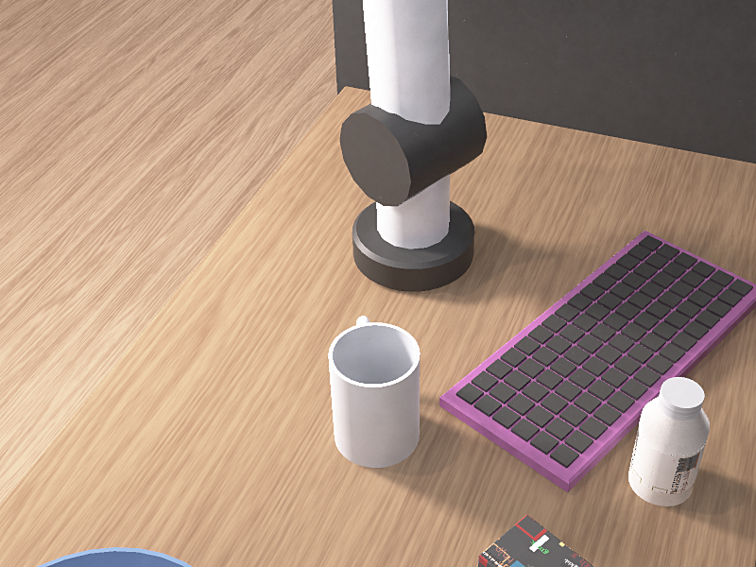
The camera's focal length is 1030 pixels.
[request] How much depth separates the bottle at pixel (670, 443) from the keyboard at pixel (600, 357)?
[reply] Around 141 millimeters.
[request] How much depth separates point (559, 463) from point (561, 315)?
[reply] Around 122 millimeters.
[request] How much depth separates the mug at pixel (378, 409) from point (265, 165)?
[reply] Around 1622 millimeters.
